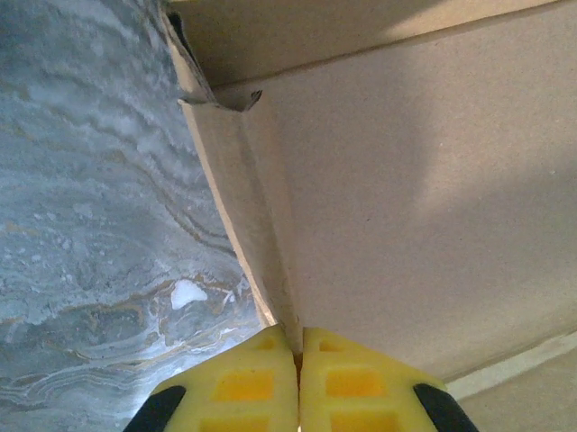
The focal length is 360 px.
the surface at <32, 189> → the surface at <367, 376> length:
7.7 in
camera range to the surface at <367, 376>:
2.8 in
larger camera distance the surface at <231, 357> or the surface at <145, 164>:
the surface at <145, 164>
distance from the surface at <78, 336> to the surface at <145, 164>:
4.2 in
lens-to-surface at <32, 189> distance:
7.2 in
